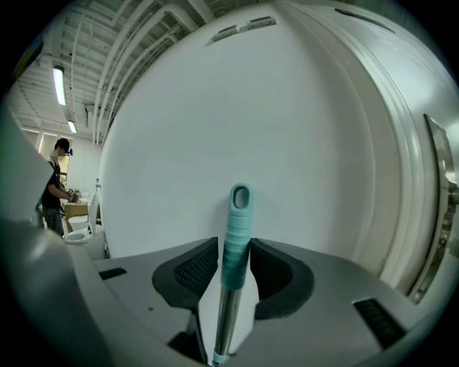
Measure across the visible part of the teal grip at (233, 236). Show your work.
Physical size: about 2.4 cm
Edges: (225, 235), (250, 238)
Size in the image = sqrt((250 - 225)^2 + (238 - 235)^2) = 25 px
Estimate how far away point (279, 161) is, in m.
0.100
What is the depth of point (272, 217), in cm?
9.9
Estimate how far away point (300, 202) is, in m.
0.089
